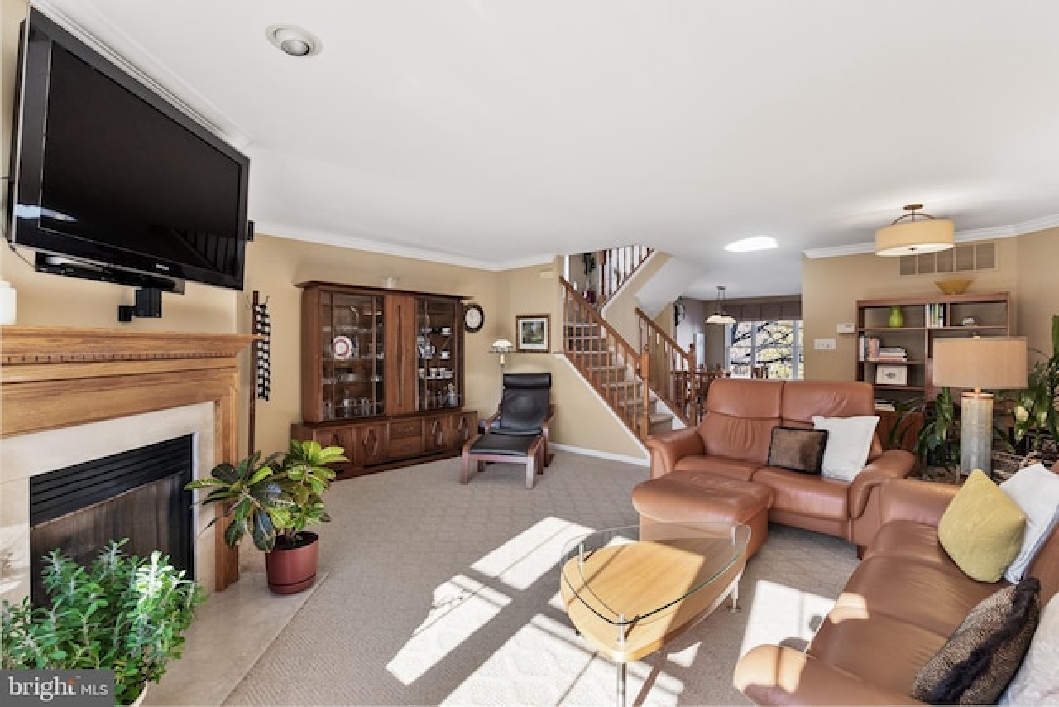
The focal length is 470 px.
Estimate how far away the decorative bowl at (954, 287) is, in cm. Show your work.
Opposite edges: (934, 283), (973, 280)
Actual span ≈ 37.1 cm
Span in the image = √((973 - 934)² + (283 - 280)²) = 39 px
Distance from the camera = focal length · actual span / span in the image = 470 · 37.1 / 39 = 447.1 cm
